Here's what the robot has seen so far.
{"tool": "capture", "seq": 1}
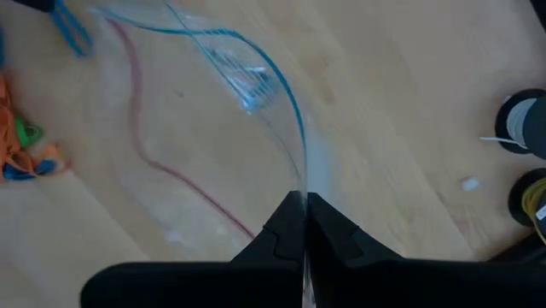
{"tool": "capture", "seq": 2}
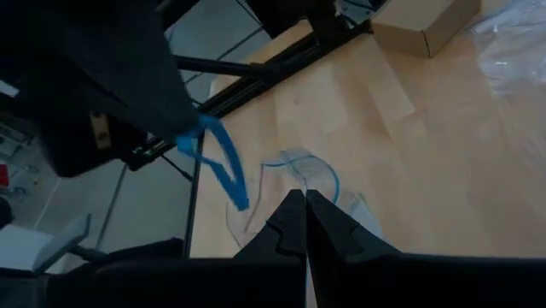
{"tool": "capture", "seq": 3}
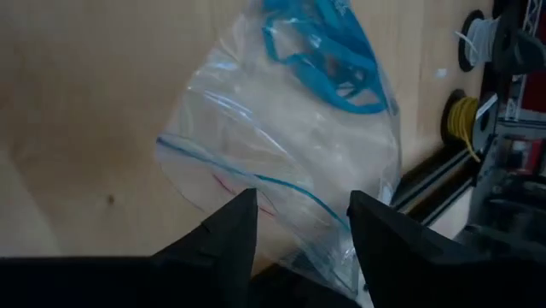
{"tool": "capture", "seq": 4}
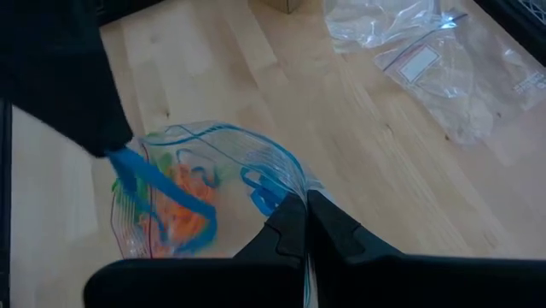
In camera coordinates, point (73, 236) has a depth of 35 centimeters.
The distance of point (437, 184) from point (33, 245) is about 50 centimeters.
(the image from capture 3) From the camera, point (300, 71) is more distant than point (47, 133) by 7 centimeters.
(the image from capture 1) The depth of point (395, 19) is 26 centimeters.
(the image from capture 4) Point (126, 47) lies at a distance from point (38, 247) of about 32 centimeters.
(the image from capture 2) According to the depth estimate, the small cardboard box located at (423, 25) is 37 centimeters from the camera.
